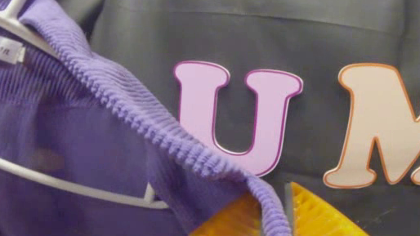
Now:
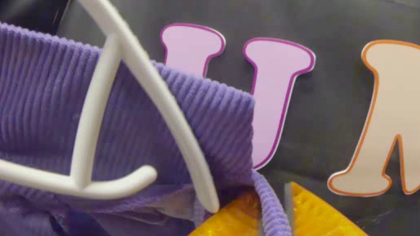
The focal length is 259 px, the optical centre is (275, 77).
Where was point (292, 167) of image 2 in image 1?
[294, 169]
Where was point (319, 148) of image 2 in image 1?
[314, 152]
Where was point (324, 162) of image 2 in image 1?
[319, 163]
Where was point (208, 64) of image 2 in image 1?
[218, 94]
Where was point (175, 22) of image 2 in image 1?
[184, 60]
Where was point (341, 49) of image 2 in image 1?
[323, 72]
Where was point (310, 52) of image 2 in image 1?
[298, 78]
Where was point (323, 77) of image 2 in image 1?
[312, 96]
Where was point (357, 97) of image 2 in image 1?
[339, 111]
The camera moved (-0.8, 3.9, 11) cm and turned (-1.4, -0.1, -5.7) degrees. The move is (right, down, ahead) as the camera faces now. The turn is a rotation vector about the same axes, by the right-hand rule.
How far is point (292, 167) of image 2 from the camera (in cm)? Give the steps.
Same point in image 1: (294, 169)
Lens distortion: too large to triangulate
Depth ≈ 40.5 cm
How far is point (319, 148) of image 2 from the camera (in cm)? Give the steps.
Same point in image 1: (314, 152)
Lens distortion: too large to triangulate
Depth ≈ 40.0 cm
